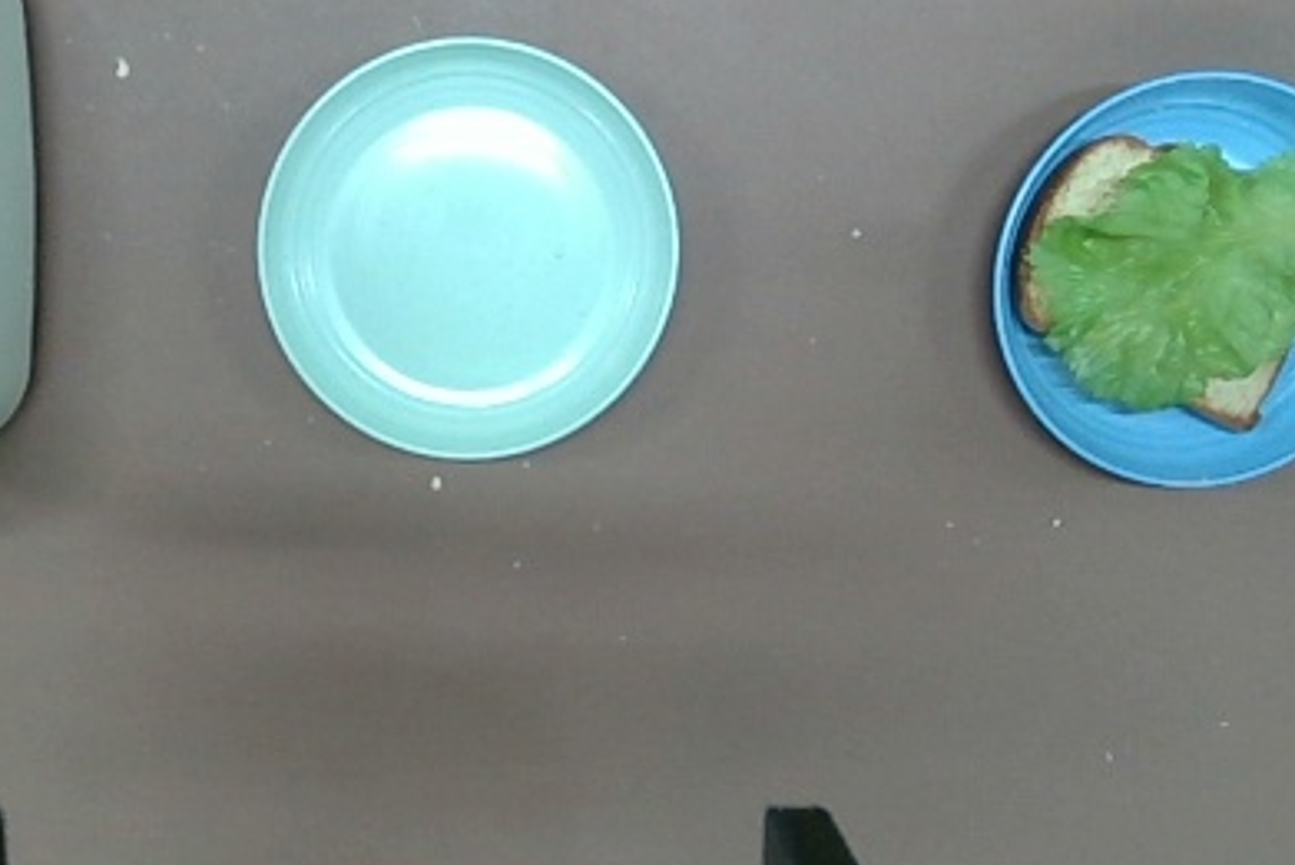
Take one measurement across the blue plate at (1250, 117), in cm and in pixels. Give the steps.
Actual size: about 19.8 cm
Opposite edges: (1202, 71), (1202, 485)
Size in the image = 485 - 71 = 414 px
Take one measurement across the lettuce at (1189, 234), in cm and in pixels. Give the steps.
Actual size: about 10.9 cm
Opposite edges: (1142, 163), (1271, 360)
Size in the image = sqrt((1271 - 1142)^2 + (360 - 163)^2) = 235 px
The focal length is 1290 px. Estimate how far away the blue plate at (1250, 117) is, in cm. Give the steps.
Depth = focal length * actual size / size in the image = 1290 * 19.8 / 414 = 61.7 cm
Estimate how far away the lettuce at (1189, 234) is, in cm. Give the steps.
Depth = focal length * actual size / size in the image = 1290 * 10.9 / 235 = 59.8 cm
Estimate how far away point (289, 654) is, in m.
0.66
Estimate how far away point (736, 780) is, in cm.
66.1
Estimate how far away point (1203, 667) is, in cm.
65.2
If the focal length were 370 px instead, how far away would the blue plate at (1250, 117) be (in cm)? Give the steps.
Depth = focal length * actual size / size in the image = 370 * 19.8 / 414 = 17.7 cm
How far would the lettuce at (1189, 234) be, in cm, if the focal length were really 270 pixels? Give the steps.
Depth = focal length * actual size / size in the image = 270 * 10.9 / 235 = 12.5 cm
